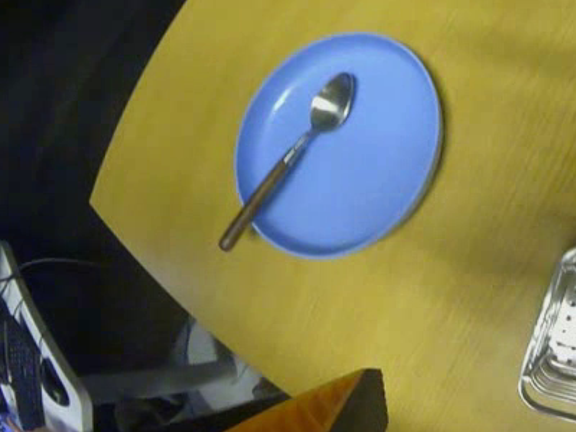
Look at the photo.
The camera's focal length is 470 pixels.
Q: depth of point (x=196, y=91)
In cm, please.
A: I'd say 54.0 cm.
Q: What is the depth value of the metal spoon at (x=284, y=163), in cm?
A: It's 40.2 cm away.
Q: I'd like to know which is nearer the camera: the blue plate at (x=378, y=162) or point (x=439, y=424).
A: It looks like point (x=439, y=424) is nearer.
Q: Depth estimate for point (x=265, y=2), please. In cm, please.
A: 50.7 cm, roughly.
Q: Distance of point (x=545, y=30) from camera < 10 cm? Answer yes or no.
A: No
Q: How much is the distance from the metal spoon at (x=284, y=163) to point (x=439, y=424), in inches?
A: Roughly 10.5 in.
